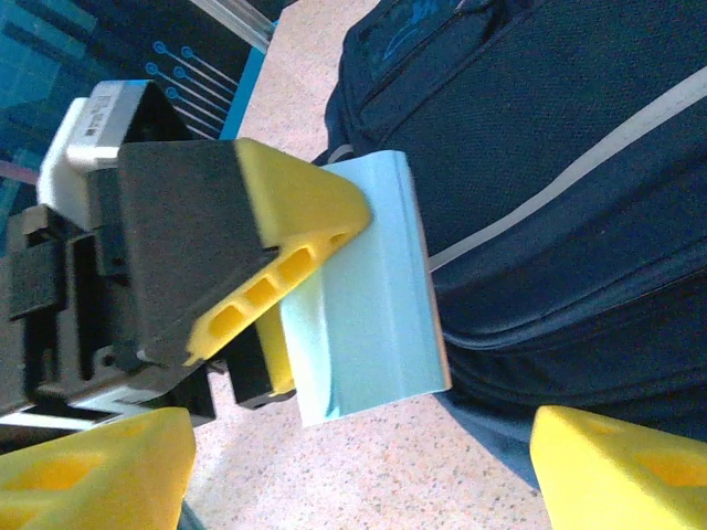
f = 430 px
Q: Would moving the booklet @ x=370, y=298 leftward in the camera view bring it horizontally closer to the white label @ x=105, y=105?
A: Yes.
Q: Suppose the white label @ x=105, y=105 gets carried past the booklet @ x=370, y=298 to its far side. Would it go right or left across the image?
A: Right.
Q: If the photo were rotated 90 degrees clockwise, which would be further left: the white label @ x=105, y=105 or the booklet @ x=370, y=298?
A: The booklet.
